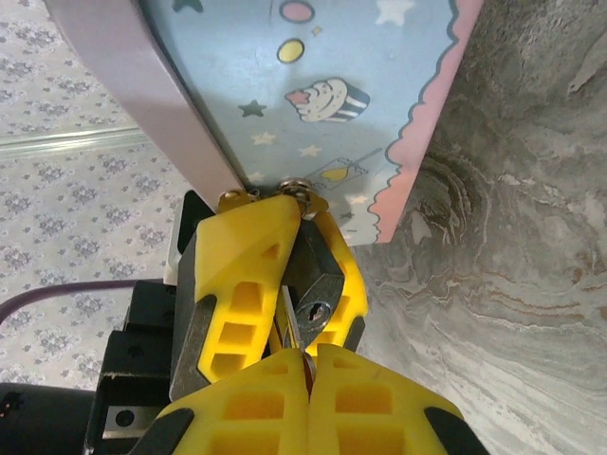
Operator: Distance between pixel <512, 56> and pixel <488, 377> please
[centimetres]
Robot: 12.7 cm
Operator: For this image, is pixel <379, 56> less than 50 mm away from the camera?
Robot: no
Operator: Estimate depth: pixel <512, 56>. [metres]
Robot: 0.116 m
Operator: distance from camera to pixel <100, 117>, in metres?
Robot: 0.766 m
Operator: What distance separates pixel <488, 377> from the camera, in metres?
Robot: 0.158 m
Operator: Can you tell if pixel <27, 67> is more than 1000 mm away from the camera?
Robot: no
